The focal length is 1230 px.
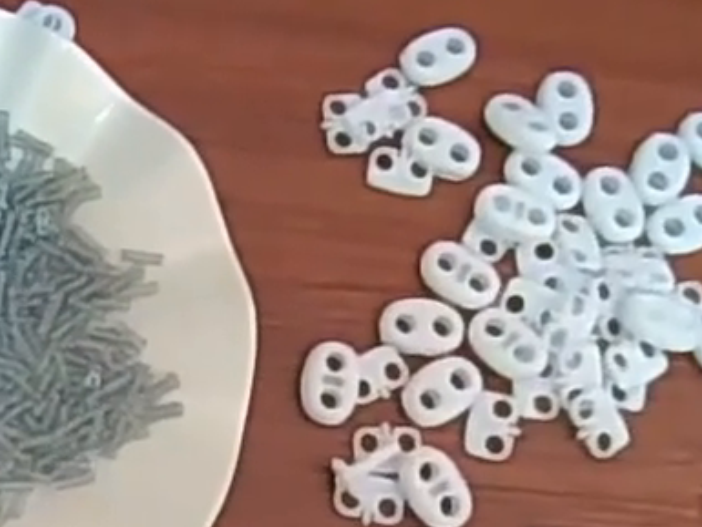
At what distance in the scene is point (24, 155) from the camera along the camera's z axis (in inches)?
13.00

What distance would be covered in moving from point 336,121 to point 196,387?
9.6cm

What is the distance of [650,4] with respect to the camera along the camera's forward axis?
403 millimetres

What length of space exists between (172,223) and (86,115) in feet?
0.127

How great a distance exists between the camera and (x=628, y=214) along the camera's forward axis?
0.377 meters

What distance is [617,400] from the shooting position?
1.180 feet

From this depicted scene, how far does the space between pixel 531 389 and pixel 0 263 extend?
0.149 meters

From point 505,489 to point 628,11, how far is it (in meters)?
0.153

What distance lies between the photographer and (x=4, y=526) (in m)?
0.306

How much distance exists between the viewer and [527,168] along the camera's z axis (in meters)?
0.375

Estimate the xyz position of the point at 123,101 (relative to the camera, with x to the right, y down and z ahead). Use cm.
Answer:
(-6.2, -4.5, 33.5)

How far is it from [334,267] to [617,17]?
4.73 inches

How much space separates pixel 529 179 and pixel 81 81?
0.432ft

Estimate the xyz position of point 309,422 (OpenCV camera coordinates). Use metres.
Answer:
(-0.012, 0.043, 0.339)

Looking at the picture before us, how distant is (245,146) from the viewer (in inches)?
14.27

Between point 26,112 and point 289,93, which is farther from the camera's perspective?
point 289,93

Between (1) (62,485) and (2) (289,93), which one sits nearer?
(1) (62,485)

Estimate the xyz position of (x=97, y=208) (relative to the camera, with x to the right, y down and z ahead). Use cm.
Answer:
(-6.9, -1.5, 33.1)

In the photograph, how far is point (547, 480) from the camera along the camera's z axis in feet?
1.152

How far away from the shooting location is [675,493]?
35.9 cm
